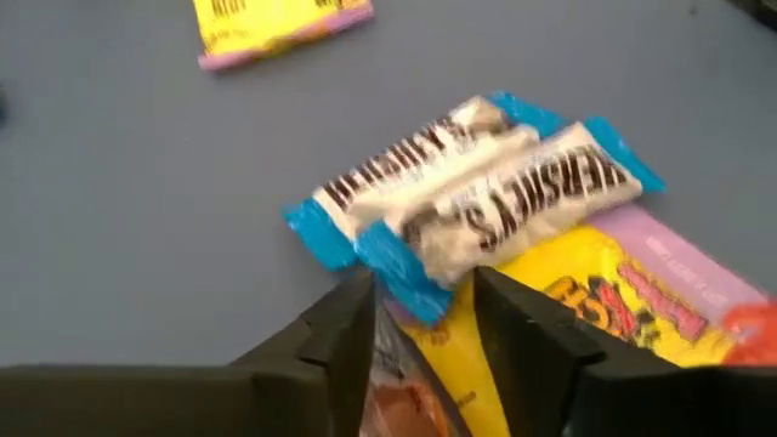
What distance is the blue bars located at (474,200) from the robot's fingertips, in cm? About 2.9cm
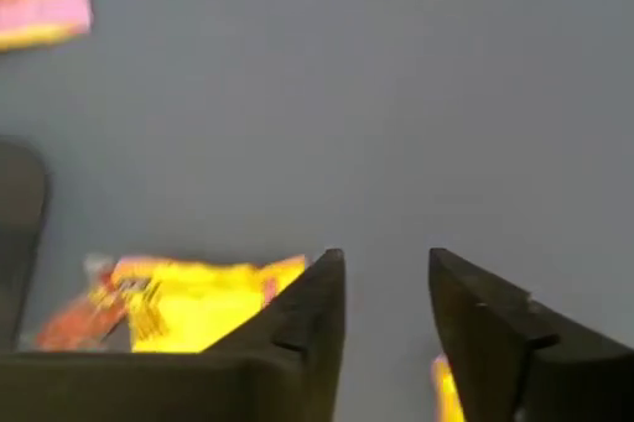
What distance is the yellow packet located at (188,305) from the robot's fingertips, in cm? About 9.7cm
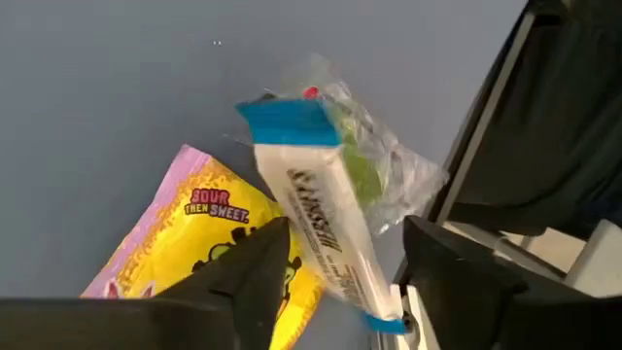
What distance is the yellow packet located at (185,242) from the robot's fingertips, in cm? About 5.1cm
